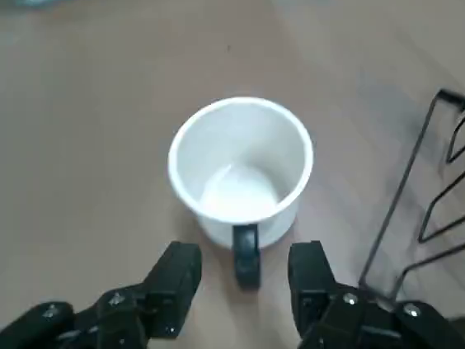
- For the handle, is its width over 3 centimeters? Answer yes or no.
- No
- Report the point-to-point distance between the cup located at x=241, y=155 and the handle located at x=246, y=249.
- 11.2 centimeters
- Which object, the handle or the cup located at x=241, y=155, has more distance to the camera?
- The cup
